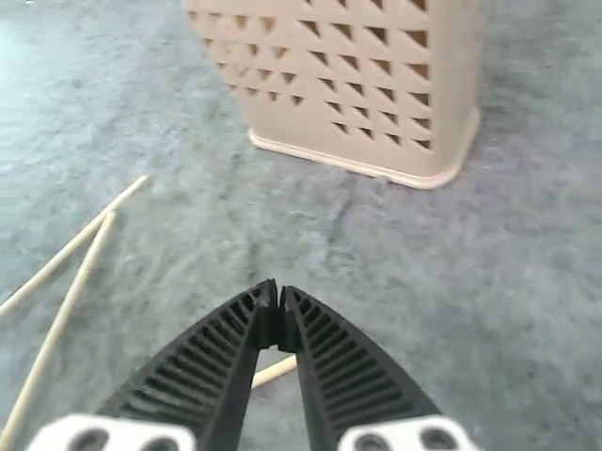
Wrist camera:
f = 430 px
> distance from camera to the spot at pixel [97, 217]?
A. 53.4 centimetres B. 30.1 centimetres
B
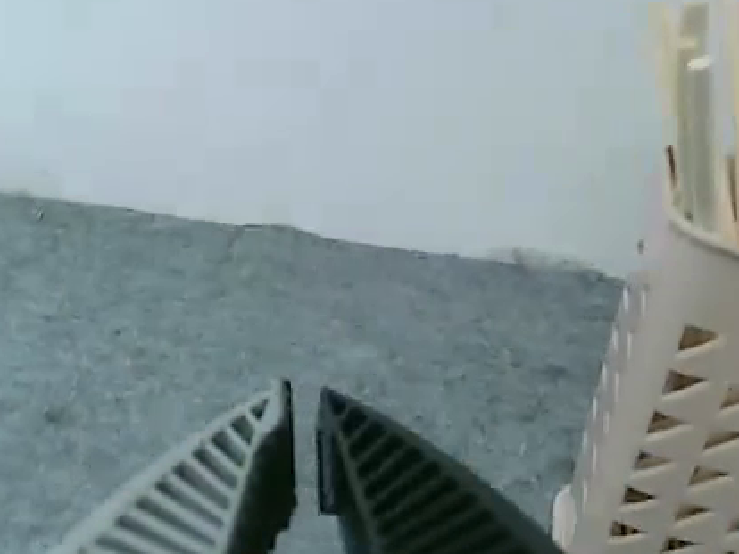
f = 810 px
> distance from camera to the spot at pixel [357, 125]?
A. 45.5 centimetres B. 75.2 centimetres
A
